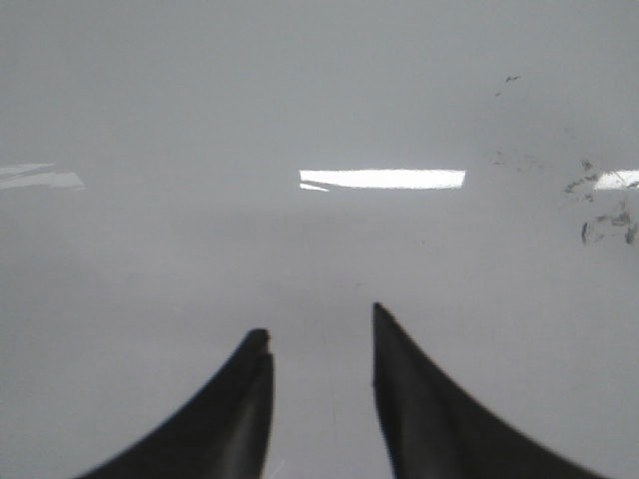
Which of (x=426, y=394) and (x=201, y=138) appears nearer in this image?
(x=426, y=394)

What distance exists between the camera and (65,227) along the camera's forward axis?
361 mm

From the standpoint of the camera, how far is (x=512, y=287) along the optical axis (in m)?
0.342

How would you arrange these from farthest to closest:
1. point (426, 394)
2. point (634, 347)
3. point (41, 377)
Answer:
point (41, 377)
point (634, 347)
point (426, 394)

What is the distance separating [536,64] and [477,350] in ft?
0.659

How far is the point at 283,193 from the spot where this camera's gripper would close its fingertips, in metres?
0.240

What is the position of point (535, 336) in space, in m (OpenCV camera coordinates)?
(0.151, 0.075, 0.340)

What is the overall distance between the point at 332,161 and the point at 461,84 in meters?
0.103

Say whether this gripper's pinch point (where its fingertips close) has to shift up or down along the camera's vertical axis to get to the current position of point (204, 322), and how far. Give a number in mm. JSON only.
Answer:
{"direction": "down", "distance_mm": 37}

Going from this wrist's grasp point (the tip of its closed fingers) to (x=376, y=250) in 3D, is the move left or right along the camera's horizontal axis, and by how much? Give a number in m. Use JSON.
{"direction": "right", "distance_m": 0.040}

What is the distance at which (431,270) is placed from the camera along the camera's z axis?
0.345 meters

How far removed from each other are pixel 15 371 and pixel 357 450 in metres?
0.261

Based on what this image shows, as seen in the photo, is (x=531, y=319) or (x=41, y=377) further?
(x=41, y=377)

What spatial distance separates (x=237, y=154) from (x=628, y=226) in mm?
274

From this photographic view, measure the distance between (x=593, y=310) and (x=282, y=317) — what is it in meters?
0.214

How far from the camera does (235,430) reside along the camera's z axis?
7.4 cm

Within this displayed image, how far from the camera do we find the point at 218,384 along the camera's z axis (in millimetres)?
87

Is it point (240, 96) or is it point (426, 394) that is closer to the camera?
point (426, 394)

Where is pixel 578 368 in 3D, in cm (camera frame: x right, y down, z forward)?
(17.9, 9.6, 33.8)

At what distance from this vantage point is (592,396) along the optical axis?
1.106 ft

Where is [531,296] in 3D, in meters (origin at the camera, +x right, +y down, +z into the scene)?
(0.148, 0.047, 0.341)

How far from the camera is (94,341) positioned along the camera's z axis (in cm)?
36.5

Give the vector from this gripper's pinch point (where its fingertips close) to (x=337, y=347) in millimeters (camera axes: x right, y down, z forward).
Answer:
(12, 53, 234)

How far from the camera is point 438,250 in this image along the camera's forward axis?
0.344 meters

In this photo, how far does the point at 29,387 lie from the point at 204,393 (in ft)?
1.180

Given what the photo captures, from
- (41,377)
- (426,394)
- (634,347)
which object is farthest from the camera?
(41,377)

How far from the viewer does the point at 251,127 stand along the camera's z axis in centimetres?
34.7
